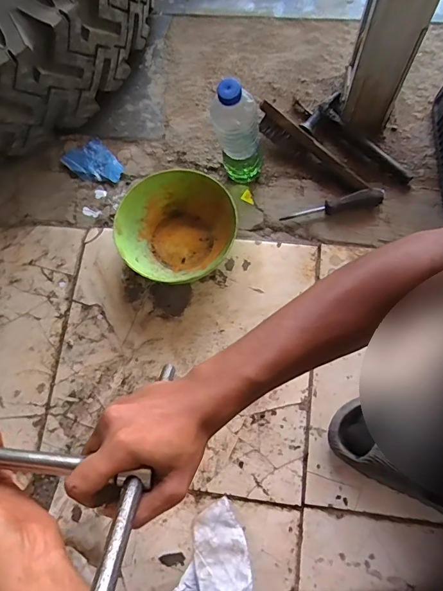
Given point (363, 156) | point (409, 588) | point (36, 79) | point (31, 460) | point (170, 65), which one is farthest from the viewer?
point (170, 65)

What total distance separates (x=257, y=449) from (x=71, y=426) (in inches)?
11.55

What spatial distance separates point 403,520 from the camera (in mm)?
559

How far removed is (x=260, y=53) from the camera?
0.820 m

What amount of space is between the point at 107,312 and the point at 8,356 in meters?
0.179

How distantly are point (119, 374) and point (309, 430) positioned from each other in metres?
0.309

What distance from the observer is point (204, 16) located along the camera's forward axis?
0.844 metres

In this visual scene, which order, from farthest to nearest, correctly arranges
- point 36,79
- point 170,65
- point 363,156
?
1. point 170,65
2. point 363,156
3. point 36,79

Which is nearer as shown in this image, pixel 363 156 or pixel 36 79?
pixel 36 79

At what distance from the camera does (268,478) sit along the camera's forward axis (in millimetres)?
598

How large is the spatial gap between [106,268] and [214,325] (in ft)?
0.703

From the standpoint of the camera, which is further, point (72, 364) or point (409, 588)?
point (72, 364)

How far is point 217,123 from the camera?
0.568 meters

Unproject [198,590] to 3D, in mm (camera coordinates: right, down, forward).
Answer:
(-31, 401, 557)

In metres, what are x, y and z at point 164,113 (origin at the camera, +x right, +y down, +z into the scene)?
(-0.112, -0.354, 0.795)

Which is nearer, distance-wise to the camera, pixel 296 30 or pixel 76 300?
pixel 76 300

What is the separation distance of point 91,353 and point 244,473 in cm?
30.6

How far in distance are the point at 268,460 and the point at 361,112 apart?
1.905 feet

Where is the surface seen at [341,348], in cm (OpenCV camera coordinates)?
(10.8, 4.8, 36.7)

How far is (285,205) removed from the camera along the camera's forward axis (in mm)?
718

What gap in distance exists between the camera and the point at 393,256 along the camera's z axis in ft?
1.178

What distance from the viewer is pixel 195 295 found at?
2.244 ft

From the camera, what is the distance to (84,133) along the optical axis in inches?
30.67
